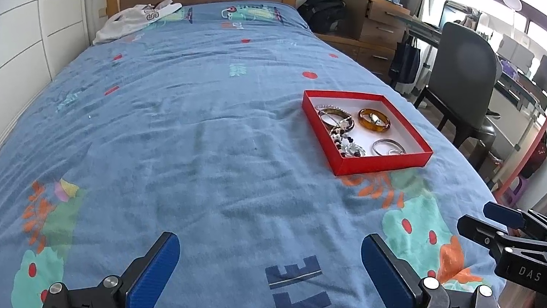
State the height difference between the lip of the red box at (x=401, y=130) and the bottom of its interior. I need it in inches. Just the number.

1.2

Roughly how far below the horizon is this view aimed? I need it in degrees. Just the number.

43

